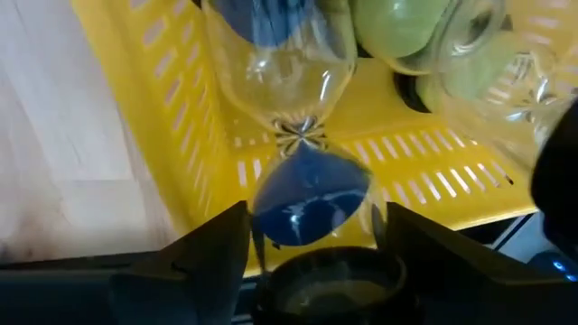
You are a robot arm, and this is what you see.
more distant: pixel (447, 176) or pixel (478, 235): pixel (478, 235)
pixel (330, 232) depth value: 7.6 centimetres
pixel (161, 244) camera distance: 16.8 centimetres
